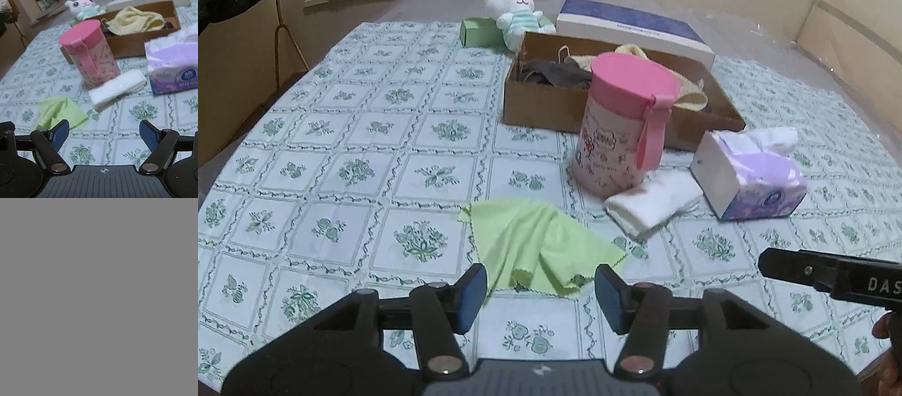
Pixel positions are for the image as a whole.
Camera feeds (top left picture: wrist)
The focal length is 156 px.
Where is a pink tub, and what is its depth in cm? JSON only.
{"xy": [90, 57], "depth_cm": 27.9}
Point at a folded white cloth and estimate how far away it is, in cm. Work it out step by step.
Location: (117, 88)
Opposite edges: (91, 102), (144, 75)
Apparent size = √((144 − 91)² + (102 − 75)²) = 59 px
Physical size ≈ 11.7 cm
Depth = focal length × physical size ÷ apparent size = 156 × 11.7 ÷ 59 = 30.9 cm
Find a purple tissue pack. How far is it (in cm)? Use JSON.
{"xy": [183, 66], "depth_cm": 22.2}
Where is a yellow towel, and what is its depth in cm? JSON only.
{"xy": [136, 21], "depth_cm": 43.2}
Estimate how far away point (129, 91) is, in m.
0.301
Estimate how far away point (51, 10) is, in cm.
157.3
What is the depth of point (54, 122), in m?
0.310
